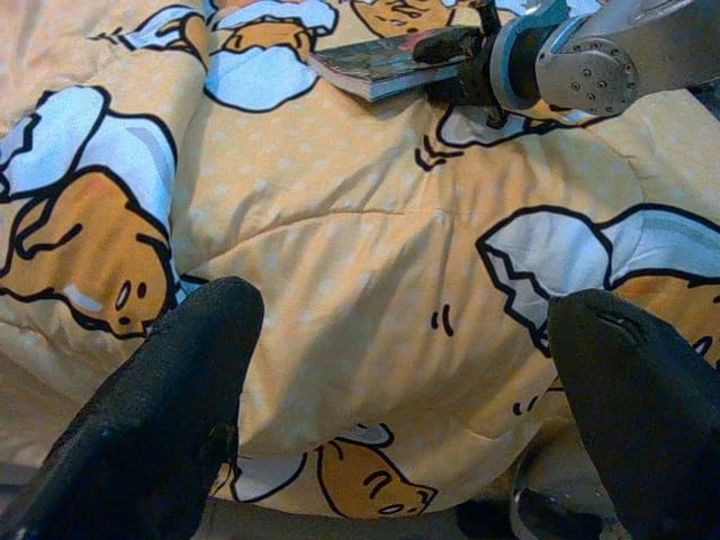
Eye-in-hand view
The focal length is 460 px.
**Tell me how far into the scene the point at (592, 207) sits, measured from the camera. Reply in plain English.**
I'd say 35.7 centimetres.

**Find the depth of the point at (374, 276). Reply in plain English.**
34.0 centimetres or so.

**Who is nearer to the camera, the point at (477, 338) or the point at (298, 459)? Reply in plain English.**
Pretty sure it's the point at (477, 338).

**Tell me the distance between the point at (374, 276) and the point at (303, 128). Reply in plain English.**
14.8 centimetres

